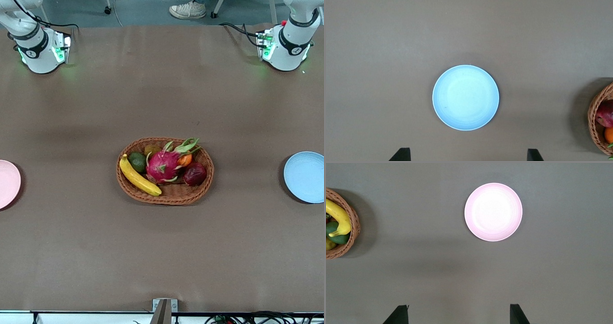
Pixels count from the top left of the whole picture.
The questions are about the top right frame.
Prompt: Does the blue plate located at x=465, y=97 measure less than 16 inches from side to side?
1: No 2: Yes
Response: 2

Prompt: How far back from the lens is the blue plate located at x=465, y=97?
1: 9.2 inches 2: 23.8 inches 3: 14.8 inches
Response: 2

